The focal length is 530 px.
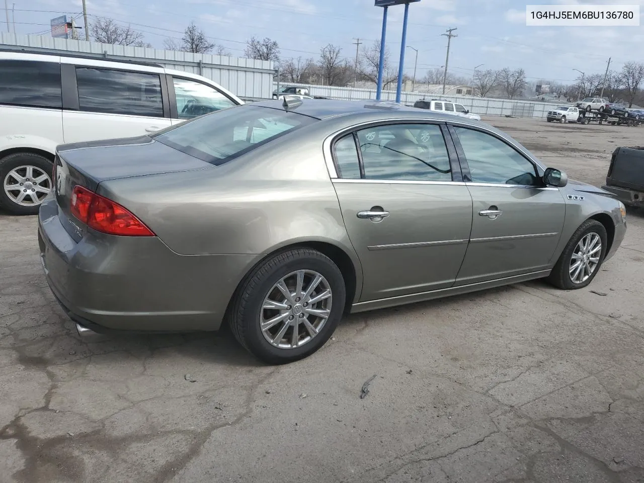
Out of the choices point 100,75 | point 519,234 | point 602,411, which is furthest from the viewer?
point 100,75

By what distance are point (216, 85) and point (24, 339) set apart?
4.62 meters

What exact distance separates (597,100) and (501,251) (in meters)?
62.0

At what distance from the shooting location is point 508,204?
158 inches

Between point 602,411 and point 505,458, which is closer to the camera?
point 505,458

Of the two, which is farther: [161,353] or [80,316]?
[161,353]

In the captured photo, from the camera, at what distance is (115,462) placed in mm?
2344

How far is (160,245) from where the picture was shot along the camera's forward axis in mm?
2686

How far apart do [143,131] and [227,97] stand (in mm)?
1234

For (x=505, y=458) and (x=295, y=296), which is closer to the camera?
(x=505, y=458)

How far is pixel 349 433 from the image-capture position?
2672 mm

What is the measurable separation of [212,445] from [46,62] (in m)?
5.29

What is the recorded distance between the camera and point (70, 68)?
6137 mm

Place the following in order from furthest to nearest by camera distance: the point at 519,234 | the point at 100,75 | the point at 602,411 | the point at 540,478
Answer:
the point at 100,75
the point at 519,234
the point at 602,411
the point at 540,478

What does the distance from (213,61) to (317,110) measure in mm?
14291

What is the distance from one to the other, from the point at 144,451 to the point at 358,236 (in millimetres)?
1670

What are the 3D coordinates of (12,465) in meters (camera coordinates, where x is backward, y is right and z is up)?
(-2.27, -1.32, -0.96)

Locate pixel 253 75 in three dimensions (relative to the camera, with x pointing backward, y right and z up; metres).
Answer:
(-17.22, -2.22, 5.37)

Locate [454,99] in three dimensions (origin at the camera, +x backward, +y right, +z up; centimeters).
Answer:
(-5634, 1404, 1500)

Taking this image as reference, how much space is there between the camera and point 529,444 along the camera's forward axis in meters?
2.70

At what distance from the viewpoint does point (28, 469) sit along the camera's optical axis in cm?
226

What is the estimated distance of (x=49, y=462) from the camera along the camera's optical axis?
2311mm

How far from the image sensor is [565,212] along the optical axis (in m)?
4.47
